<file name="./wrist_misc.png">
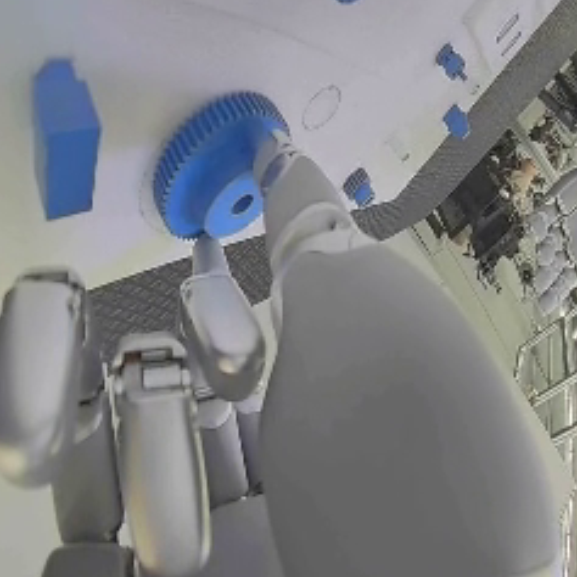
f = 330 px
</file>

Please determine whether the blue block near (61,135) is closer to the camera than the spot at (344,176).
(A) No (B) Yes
(B) Yes
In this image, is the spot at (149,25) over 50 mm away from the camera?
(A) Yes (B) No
(A) Yes
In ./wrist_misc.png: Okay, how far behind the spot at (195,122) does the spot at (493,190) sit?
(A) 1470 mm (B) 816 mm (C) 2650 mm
(A) 1470 mm
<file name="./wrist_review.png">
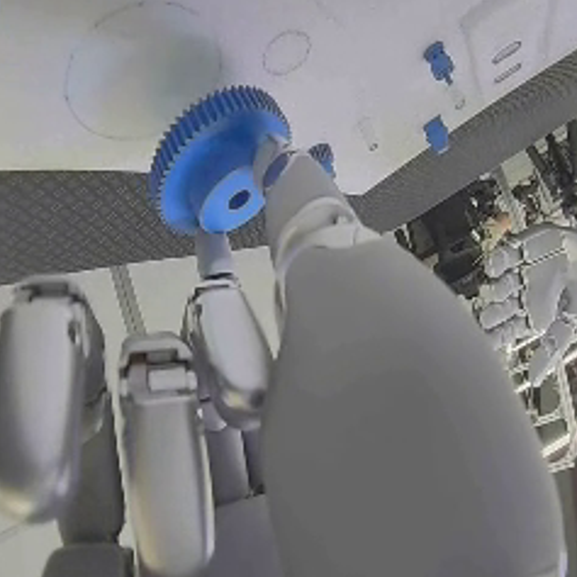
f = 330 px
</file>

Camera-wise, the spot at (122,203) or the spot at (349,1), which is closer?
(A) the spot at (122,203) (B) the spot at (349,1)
(B) the spot at (349,1)
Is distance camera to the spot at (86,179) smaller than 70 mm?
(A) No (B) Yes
(A) No
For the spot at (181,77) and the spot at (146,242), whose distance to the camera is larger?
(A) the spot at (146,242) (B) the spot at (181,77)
(A) the spot at (146,242)
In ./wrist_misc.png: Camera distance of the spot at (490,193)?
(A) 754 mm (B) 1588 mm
(B) 1588 mm
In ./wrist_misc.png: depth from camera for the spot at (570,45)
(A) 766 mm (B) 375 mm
(B) 375 mm
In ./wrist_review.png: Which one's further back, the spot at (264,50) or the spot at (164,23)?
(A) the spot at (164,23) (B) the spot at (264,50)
(B) the spot at (264,50)
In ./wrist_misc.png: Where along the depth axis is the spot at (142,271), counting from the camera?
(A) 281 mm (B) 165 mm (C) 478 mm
(B) 165 mm
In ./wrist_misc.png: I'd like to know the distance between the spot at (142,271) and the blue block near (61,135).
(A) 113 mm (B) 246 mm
(A) 113 mm
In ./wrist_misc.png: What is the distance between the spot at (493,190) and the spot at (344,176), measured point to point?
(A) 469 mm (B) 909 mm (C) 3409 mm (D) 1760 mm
(D) 1760 mm
